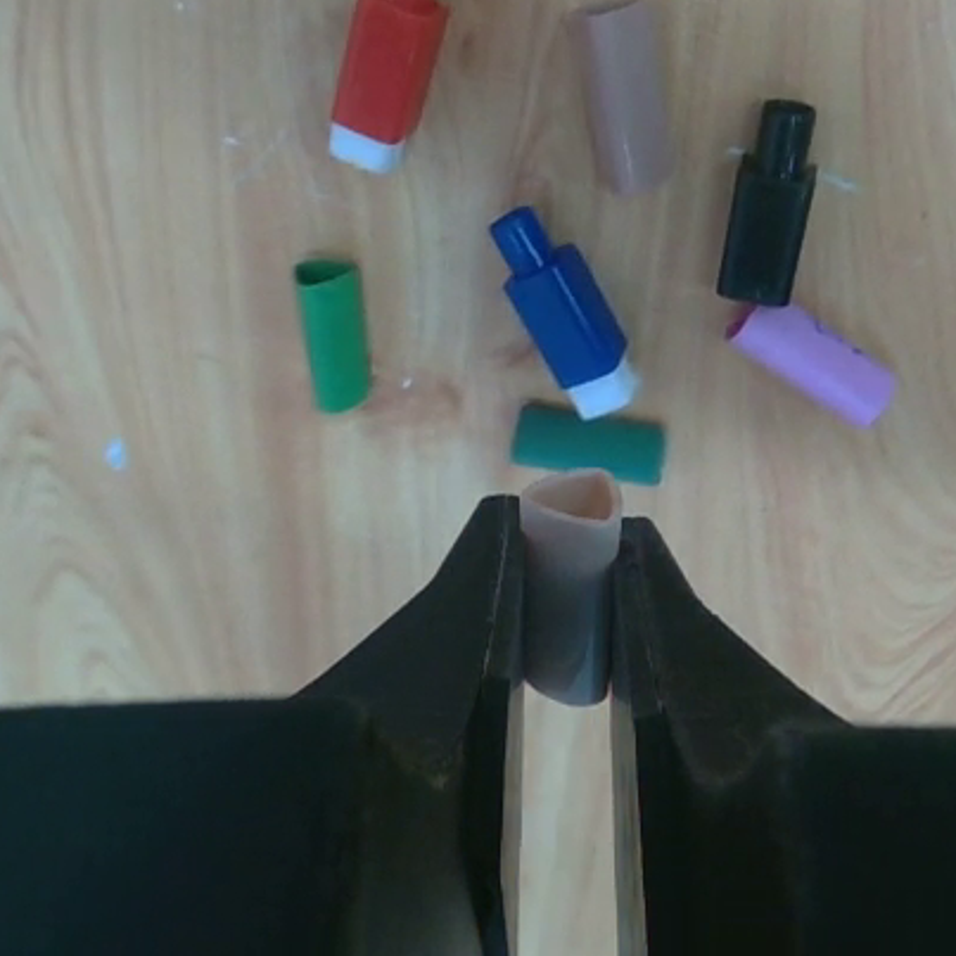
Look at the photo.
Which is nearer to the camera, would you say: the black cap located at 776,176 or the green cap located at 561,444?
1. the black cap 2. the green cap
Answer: 1.
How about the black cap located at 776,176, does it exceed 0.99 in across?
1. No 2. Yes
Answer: 1.
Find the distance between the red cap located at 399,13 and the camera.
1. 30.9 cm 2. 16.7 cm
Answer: 2.
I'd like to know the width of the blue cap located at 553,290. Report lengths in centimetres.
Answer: 1.5 cm
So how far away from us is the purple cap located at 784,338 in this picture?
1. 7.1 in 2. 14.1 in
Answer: 1.
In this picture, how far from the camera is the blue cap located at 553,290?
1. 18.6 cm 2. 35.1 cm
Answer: 1.
